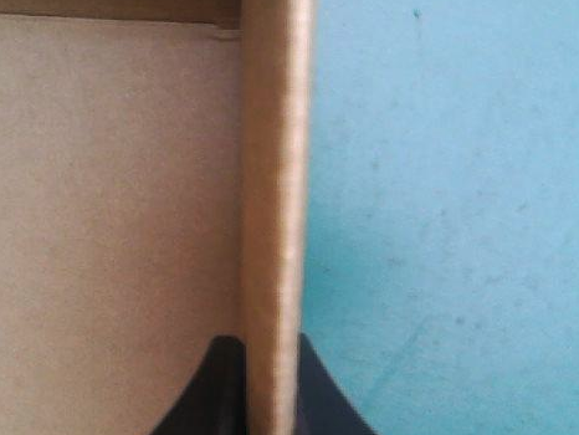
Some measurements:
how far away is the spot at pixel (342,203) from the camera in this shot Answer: I'd estimate 17.8 cm.
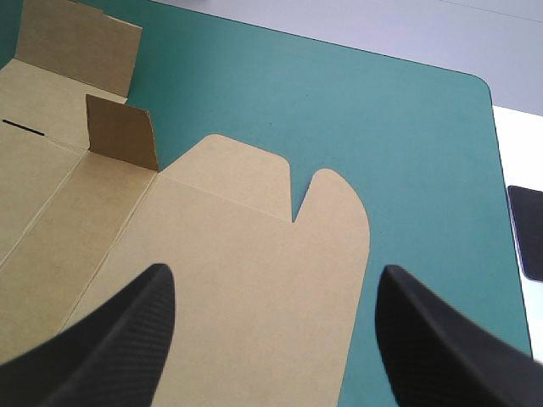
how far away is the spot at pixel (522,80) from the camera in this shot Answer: I'd estimate 80.7 cm.
